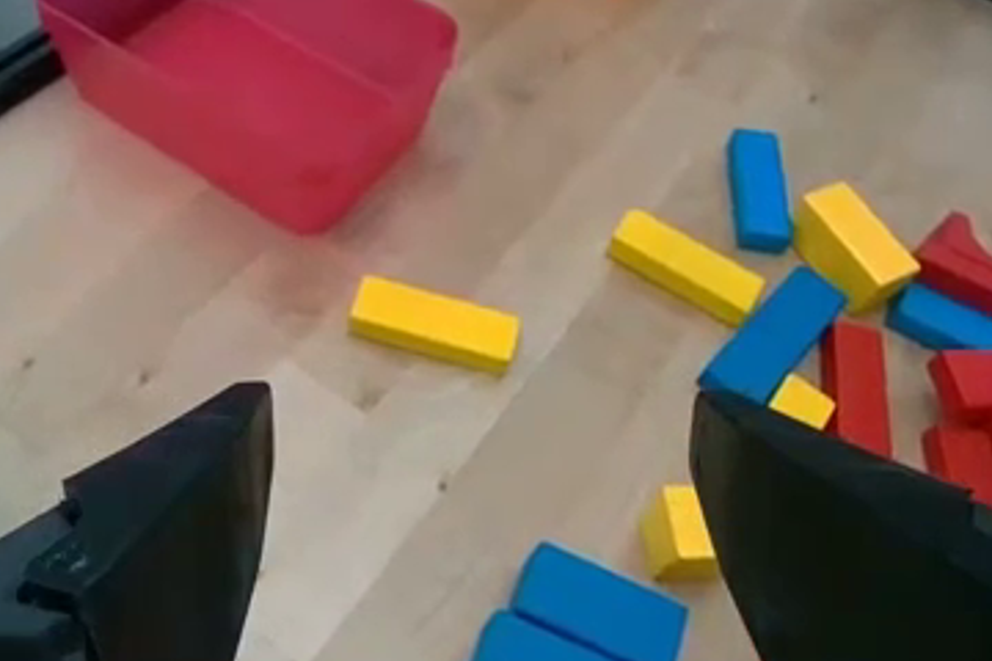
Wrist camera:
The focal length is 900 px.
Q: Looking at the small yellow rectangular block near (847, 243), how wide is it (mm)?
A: 38 mm
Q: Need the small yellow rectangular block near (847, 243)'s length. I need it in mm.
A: 64 mm
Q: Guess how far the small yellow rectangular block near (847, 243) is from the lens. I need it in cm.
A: 44.5 cm
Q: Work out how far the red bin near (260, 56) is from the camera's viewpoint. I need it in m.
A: 0.510 m
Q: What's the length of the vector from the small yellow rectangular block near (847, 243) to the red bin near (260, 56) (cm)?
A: 32.9 cm
